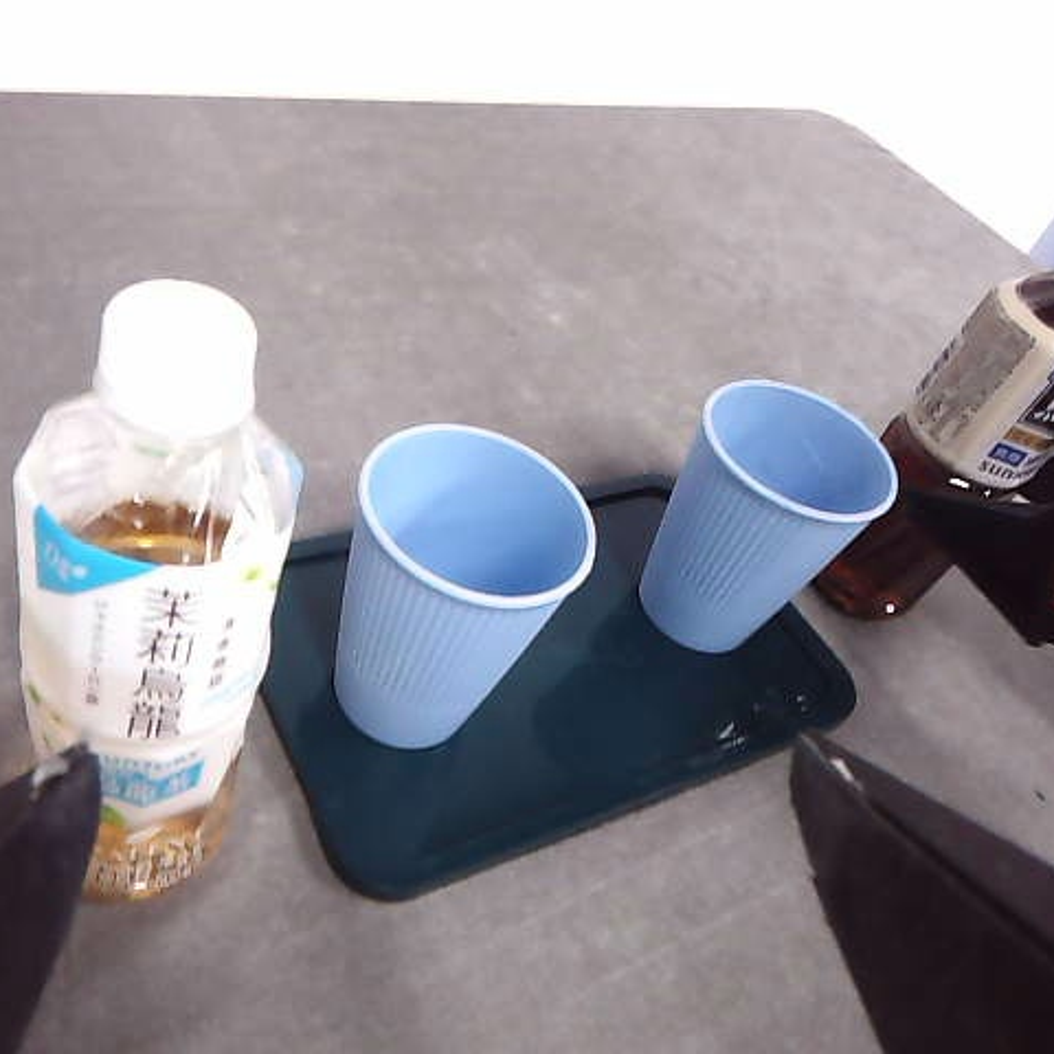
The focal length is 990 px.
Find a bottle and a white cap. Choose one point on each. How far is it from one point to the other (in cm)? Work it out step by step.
Bottle: at (152, 484), depth ~ 21.1 cm
White cap: at (176, 339), depth ~ 19.9 cm
Offset across the image ~ 3.0 cm
Depth offset = 21.1 - 19.9 = 1.2 cm
Straight-line distance = sqrt(offset across the image**2 + depth offset**2) = sqrt(3.0**2 + 1.2**2) = 3.2 cm
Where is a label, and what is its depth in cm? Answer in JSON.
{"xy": [1011, 385], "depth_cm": 42.2}
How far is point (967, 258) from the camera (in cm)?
90.2
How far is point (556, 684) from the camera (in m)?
0.436
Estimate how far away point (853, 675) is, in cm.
49.5
